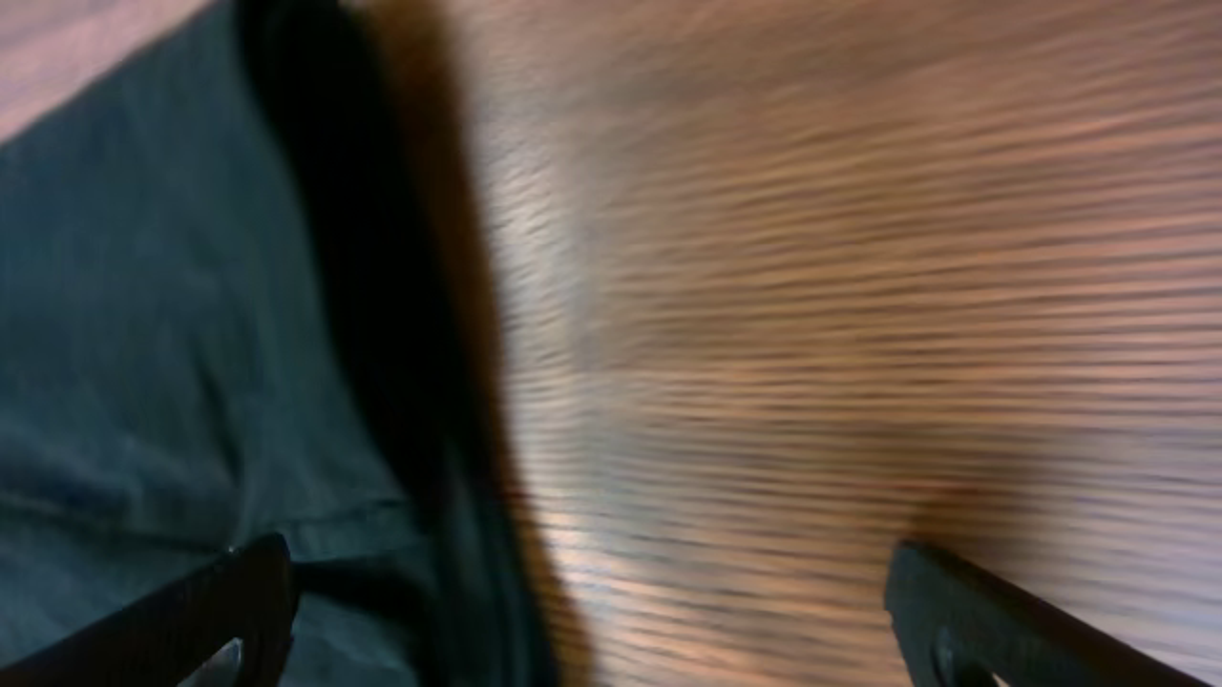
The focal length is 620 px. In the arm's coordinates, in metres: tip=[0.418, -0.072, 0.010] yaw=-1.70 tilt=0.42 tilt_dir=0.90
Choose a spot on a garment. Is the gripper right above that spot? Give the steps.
Garment: at (239, 403)
Where the gripper would land: (644, 510)
Offset right in the image: about -0.097 m
Offset up in the image: about 0.010 m
Image right, in the arm's axes = (cos(yaw), sin(yaw)) = (cos(-1.70), sin(-1.70)) = (-0.129, -0.992)
Image up, in the arm's axes = (-sin(yaw), cos(yaw)) = (0.992, -0.129)
Move = offset right * image right + offset up * image up = -0.097 * (-0.129, -0.992) + 0.010 * (0.992, -0.129) = (0.022, 0.095) m
New position = tip + move = (0.418, -0.072) + (0.022, 0.095) = (0.440, 0.023) m
Distance to move = sqrt(0.022^2 + 0.095^2) = 0.098 m
Lined up (within 0.02 m)? 0.098 >= 0.02, so no
